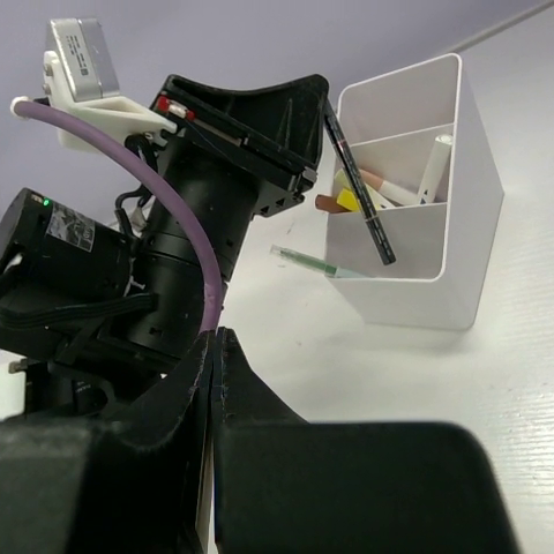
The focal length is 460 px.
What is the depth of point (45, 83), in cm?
22.2
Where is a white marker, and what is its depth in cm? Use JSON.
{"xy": [443, 143], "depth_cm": 30.0}
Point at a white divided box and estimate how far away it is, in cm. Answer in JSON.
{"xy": [395, 114], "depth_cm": 36.0}
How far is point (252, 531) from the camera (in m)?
0.029
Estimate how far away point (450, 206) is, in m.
0.290
